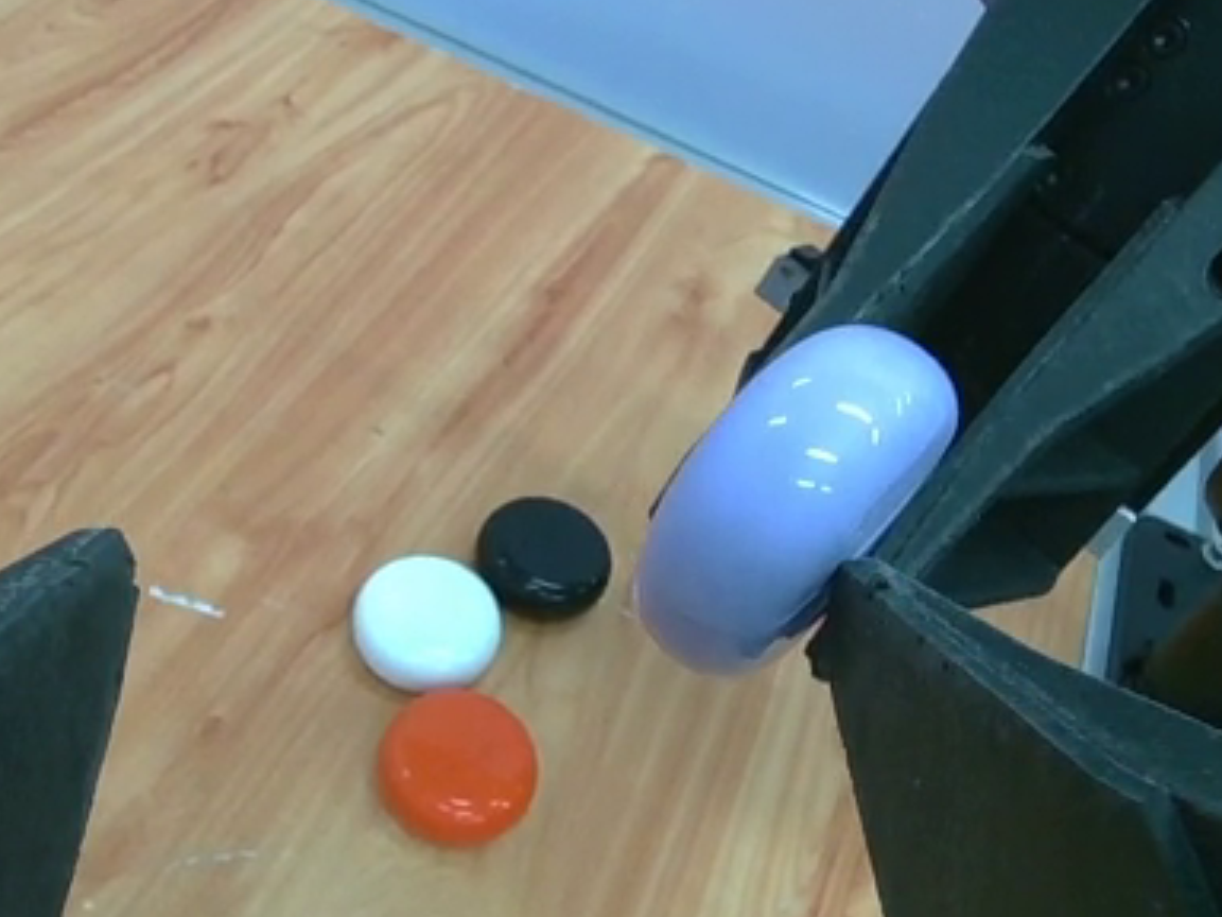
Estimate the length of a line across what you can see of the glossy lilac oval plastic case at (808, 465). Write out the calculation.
Physical span ≈ 4.8 cm
Opposite edges: (663, 645), (910, 341)
Span in the image = √((910 − 663)² + (645 − 341)²) = 392 px
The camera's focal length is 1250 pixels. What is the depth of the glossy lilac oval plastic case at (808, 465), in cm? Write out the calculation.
Distance from the camera = focal length × physical span / span in the image = 1250 × 4.8 / 392 = 15.3 cm
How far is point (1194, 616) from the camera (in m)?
0.440
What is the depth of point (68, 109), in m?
0.588
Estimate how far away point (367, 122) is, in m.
0.630
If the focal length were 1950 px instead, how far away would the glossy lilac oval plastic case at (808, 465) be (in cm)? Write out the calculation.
Distance from the camera = focal length × physical span / span in the image = 1950 × 4.8 / 392 = 23.9 cm
